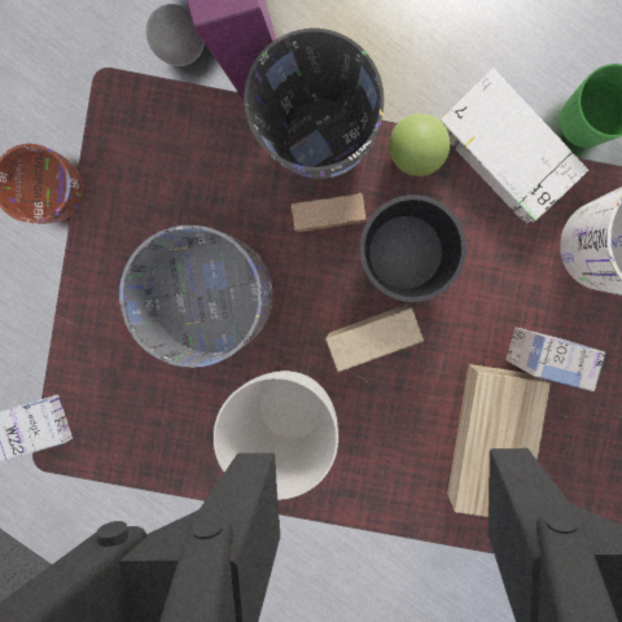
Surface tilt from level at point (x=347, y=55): 87°
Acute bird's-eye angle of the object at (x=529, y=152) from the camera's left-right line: 46°
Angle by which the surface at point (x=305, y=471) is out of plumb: 7°
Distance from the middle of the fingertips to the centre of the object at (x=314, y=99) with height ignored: 153 millimetres
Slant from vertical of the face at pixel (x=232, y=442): 6°
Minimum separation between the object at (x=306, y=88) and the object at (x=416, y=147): 14 millimetres
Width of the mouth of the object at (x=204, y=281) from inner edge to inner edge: 89 millimetres
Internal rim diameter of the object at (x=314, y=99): 78 millimetres
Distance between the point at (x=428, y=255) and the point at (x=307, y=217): 93 millimetres
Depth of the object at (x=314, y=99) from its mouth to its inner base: 90 millimetres
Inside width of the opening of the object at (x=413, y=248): 62 millimetres
